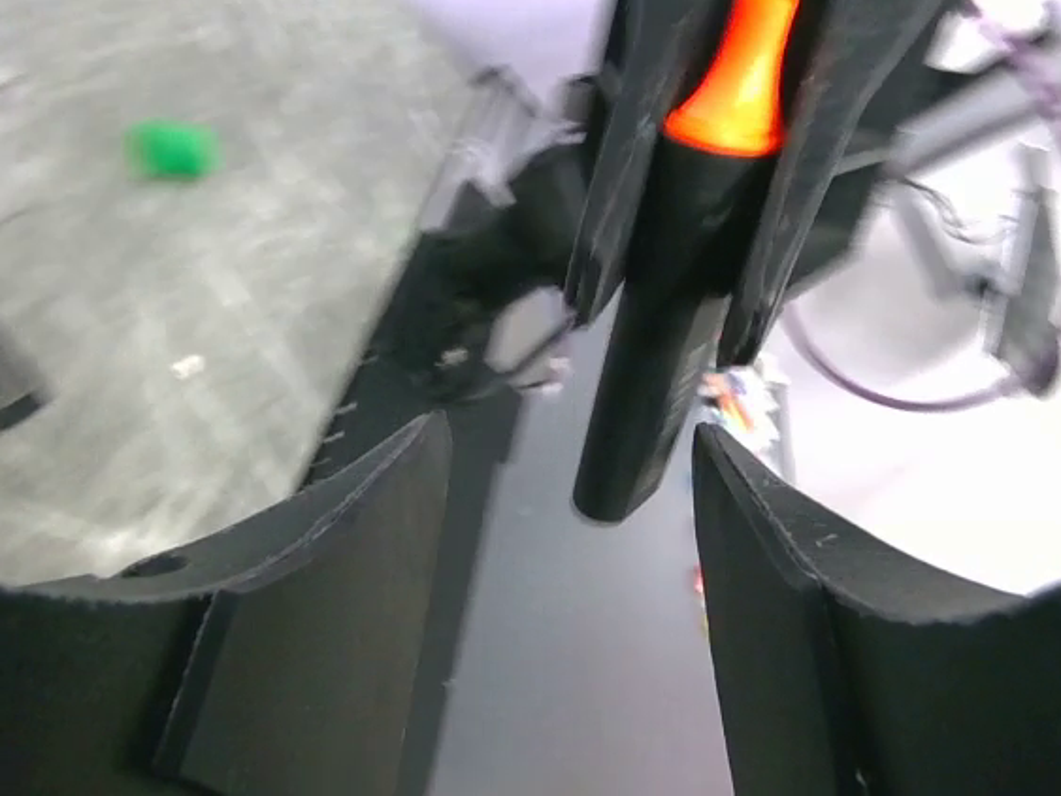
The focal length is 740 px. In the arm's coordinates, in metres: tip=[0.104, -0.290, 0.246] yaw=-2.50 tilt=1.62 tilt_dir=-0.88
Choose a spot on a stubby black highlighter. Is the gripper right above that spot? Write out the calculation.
Stubby black highlighter: pixel (722, 136)
Going straight down, the gripper lands at: (69, 683)
Error right in the picture ≈ -0.036 m (measured parallel to the ground, though from here the point appears right of the landing spot)
Error up in the picture ≈ 0.006 m
Picture right, in the arm's axes = (cos(yaw), sin(yaw)) = (cos(-2.50), sin(-2.50)) = (-0.801, -0.598)
Picture up, in the arm's axes = (-sin(yaw), cos(yaw)) = (0.598, -0.801)
Move = error right × picture right + error up × picture up = -0.036 × (-0.801, -0.598) + 0.006 × (0.598, -0.801) = (0.032, 0.017) m
New position = tip + move = (0.104, -0.290) + (0.032, 0.017) = (0.136, -0.273) m
Length of the move = √(0.032² + 0.017²) = 0.036 m
Lined up (within 0.02 m)? 0.036 ≥ 0.02, so no
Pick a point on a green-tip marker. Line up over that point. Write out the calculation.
Green-tip marker: pixel (164, 149)
Going straight down, the gripper lands at: (69, 683)
Error right in the picture ≈ -0.077 m (measured parallel to the ground, though from here the point appears right of the landing spot)
Error up in the picture ≈ 0.233 m
Picture right, in the arm's axes = (cos(yaw), sin(yaw)) = (cos(-2.50), sin(-2.50)) = (-0.801, -0.598)
Picture up, in the arm's axes = (-sin(yaw), cos(yaw)) = (0.598, -0.801)
Move = error right × picture right + error up × picture up = -0.077 × (-0.801, -0.598) + 0.233 × (0.598, -0.801) = (0.201, -0.141) m
New position = tip + move = (0.104, -0.290) + (0.201, -0.141) = (0.305, -0.431) m
Length of the move = √(0.201² + (-0.141)²) = 0.246 m
Already lined up (within 0.02 m)? 0.246 ≥ 0.02, so no
